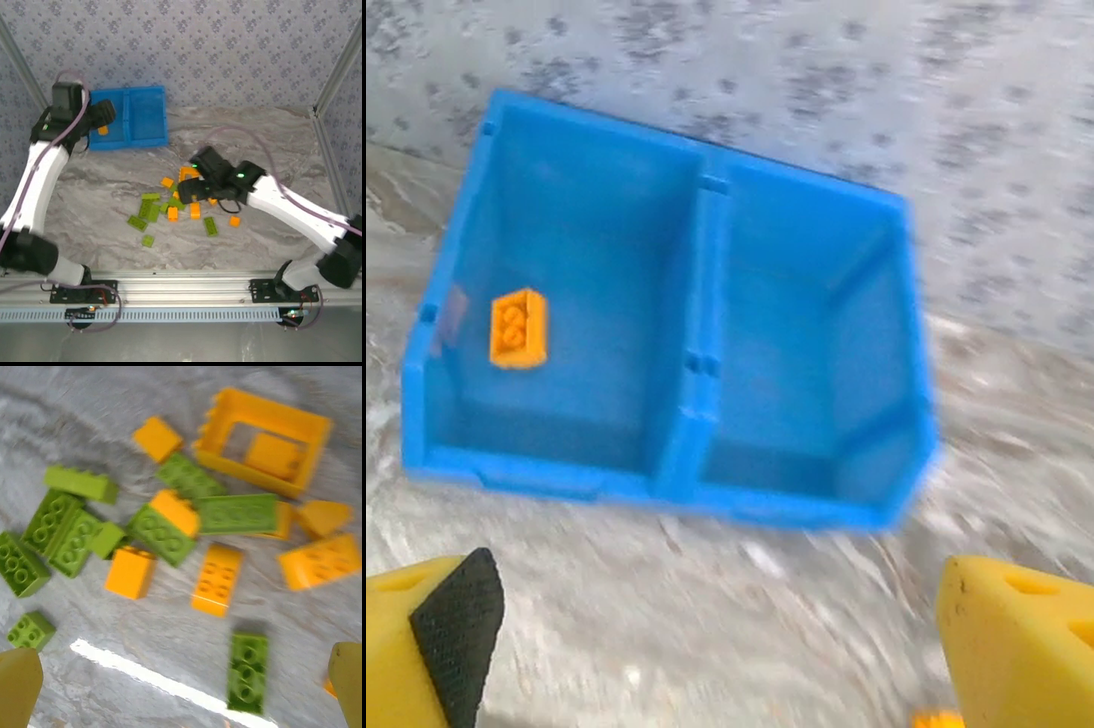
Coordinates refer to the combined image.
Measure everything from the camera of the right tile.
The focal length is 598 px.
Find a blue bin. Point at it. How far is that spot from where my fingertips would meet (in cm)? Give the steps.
Where the fingertips would meet: pixel (712, 589), depth ~ 9.3 cm
Blue bin: pixel (700, 325), depth ~ 35.0 cm
Forward = object depth - fingertip depth = 35.0 - 9.3 = 25.7 cm
Right of the fingertips ~ -0.3 cm
Down from the fingertips ~ -5.8 cm
Total distance = sqrt(forward**2 + right**2 + down**2) = sqrt(25.7**2 + (-0.3)**2 + (-5.8)**2) = 26.3 cm
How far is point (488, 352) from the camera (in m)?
0.42
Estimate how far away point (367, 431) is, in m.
0.38
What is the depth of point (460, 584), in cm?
8.1
